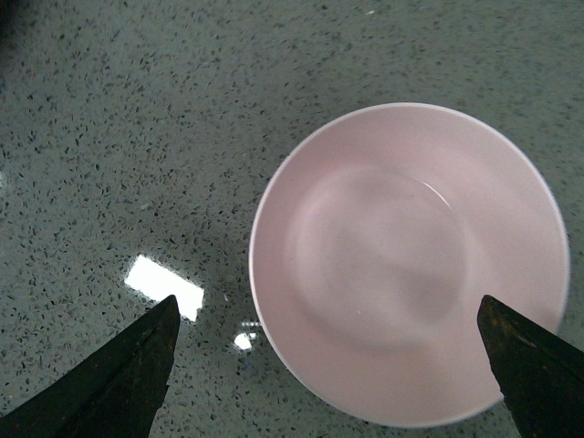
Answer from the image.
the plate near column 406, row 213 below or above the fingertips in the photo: above
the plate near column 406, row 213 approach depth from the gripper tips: 0.07 m
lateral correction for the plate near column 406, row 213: right
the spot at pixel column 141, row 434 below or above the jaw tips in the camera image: below
